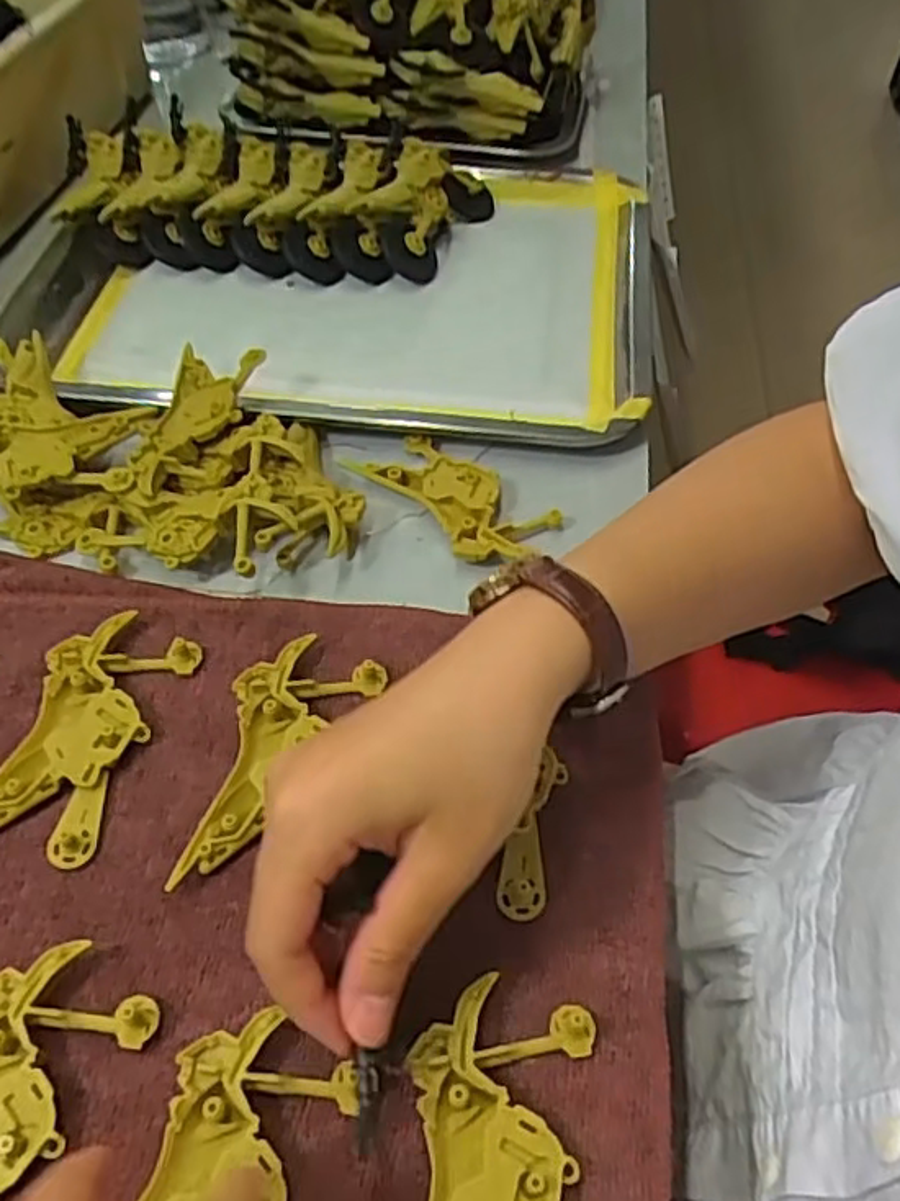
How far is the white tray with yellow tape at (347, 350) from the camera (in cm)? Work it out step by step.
Opposite edges: (66, 343), (649, 361)
Actual span ≈ 34.6 cm
Span in the image = sqrt((649 - 66)^2 + (361 - 343)^2) = 583 px
Focal length ≈ 920 px
Depth = focal length * actual span / span in the image = 920 * 34.6 / 583 = 54.6 cm
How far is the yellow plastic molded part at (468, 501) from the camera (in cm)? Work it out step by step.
Opposite edges: (350, 462), (509, 562)
Actual span ≈ 8.9 cm
Span in the image = sqrt((509 - 350)^2 + (562 - 462)^2) = 188 px
Depth = focal length * actual span / span in the image = 920 * 8.9 / 188 = 43.6 cm
